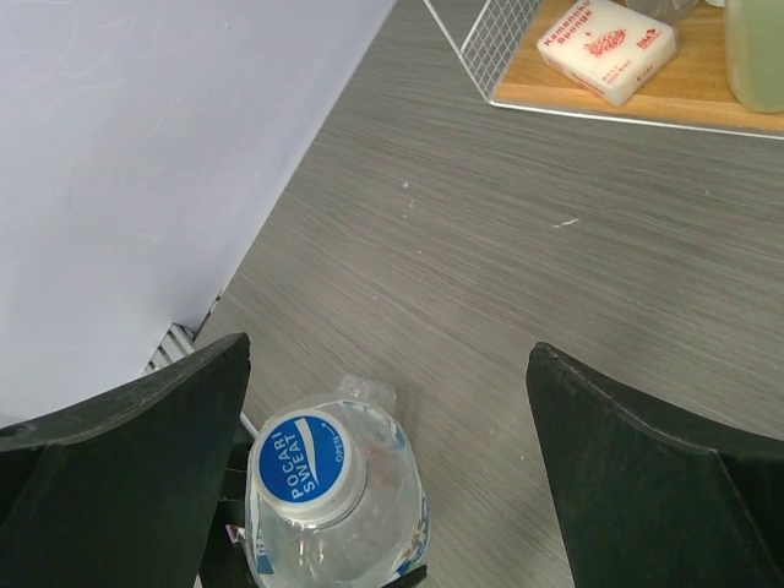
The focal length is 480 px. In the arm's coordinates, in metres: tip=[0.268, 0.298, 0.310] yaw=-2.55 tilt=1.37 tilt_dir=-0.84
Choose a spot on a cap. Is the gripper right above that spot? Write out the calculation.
Cap: at (311, 471)
Where the gripper would land: (604, 454)
Error right in the picture ≈ -0.015 m
Error up in the picture ≈ -0.035 m
Picture right, in the arm's axes = (cos(yaw), sin(yaw)) = (cos(-2.55), sin(-2.55)) = (-0.830, -0.558)
Picture up, in the arm's axes = (-sin(yaw), cos(yaw)) = (0.558, -0.830)
Move = error right × picture right + error up × picture up = -0.015 × (-0.830, -0.558) + (-0.035) × (0.558, -0.830) = (-0.007, 0.037) m
Target = tip + move = (0.268, 0.298) + (-0.007, 0.037) = (0.261, 0.335) m
Distance to move = √((-0.007)² + 0.037²) = 0.038 m
Lined up (within 0.02 m)? 0.038 ≥ 0.02, so no
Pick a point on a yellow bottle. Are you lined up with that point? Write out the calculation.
Yellow bottle: at (752, 21)
Where the gripper would land: (604, 454)
Error right in the picture ≈ 0.160 m
Error up in the picture ≈ 0.242 m
Picture right, in the arm's axes = (cos(yaw), sin(yaw)) = (cos(-2.55), sin(-2.55)) = (-0.830, -0.558)
Picture up, in the arm's axes = (-sin(yaw), cos(yaw)) = (0.558, -0.830)
Move = error right × picture right + error up × picture up = 0.160 × (-0.830, -0.558) + 0.242 × (0.558, -0.830) = (0.002, -0.290) m
Target = tip + move = (0.268, 0.298) + (0.002, -0.290) = (0.270, 0.008) m
Distance to move = √(0.002² + (-0.290)²) = 0.290 m
Lined up (within 0.02 m)? 0.290 ≥ 0.02, so no
